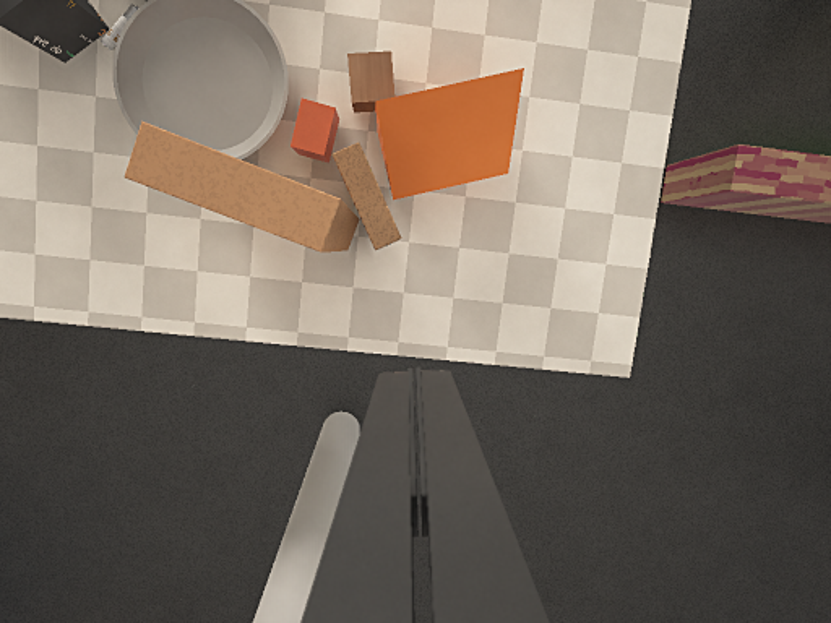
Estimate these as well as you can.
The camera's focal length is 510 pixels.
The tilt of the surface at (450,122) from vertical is 32°.
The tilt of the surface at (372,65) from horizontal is 0°.
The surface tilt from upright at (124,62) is 38°.
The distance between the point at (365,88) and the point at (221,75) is 5.4in.
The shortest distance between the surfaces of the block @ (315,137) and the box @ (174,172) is 1.4in.
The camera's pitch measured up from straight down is 8°.
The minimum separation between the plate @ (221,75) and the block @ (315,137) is 0.6in.
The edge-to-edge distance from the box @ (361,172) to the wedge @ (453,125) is 0.5in.
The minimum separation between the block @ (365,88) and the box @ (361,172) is 2.2in.
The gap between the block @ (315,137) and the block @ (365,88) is 0.6in.
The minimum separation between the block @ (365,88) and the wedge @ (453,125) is 0.6in.
